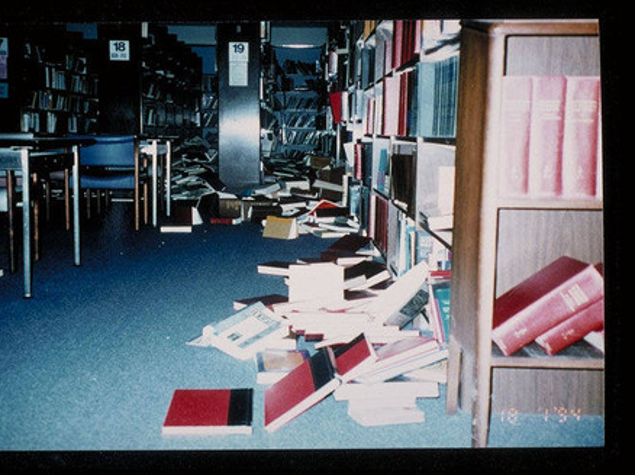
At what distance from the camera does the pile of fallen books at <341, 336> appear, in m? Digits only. 2.967
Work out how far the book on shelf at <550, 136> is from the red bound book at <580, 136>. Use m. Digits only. 0.070
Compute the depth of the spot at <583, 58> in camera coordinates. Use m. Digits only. 2.292
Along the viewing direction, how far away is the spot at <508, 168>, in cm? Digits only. 219.7
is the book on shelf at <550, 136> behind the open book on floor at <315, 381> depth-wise No
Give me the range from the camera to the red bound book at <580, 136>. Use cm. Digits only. 217.3
